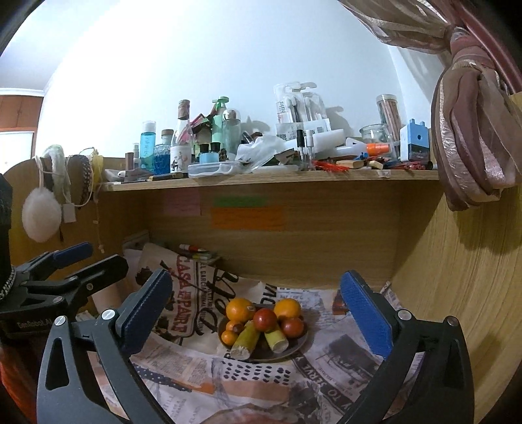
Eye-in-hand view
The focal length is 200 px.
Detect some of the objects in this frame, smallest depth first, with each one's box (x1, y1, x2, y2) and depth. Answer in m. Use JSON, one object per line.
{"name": "brown plate", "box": [218, 304, 308, 363], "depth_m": 0.312}
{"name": "glass jar", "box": [360, 124, 399, 160], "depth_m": 0.319}
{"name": "orange fruit", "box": [221, 330, 238, 346], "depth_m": 0.336}
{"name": "red apple", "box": [253, 308, 278, 332], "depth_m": 0.351}
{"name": "orange fruit", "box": [226, 321, 244, 334], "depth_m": 0.355}
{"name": "red apple", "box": [281, 318, 304, 339], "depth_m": 0.357}
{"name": "glass bottle", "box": [170, 100, 196, 173], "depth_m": 0.363}
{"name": "glass jar", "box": [153, 144, 171, 175], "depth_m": 0.385}
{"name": "orange fruit", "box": [226, 298, 256, 324], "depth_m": 0.405}
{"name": "orange fruit", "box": [273, 298, 301, 320], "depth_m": 0.410}
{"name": "blue bottle", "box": [140, 121, 156, 172], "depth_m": 0.455}

